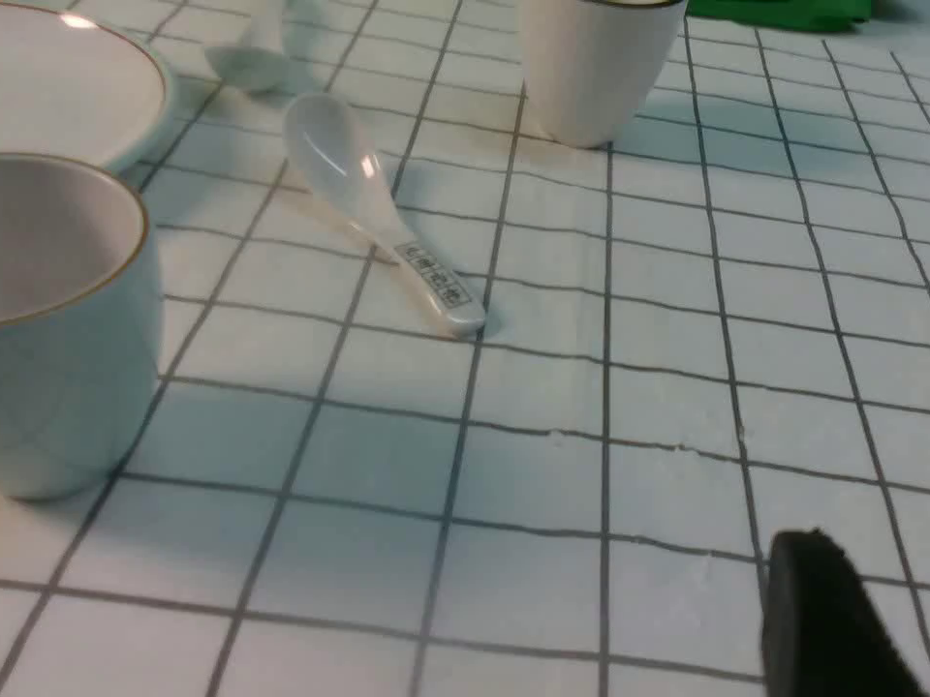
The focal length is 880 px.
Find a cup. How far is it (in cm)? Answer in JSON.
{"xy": [50, 264], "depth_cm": 24.6}
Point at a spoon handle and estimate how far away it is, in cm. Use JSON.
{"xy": [433, 282], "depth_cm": 32.9}
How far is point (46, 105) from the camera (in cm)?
38.0
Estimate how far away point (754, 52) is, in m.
0.57
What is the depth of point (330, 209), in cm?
35.9
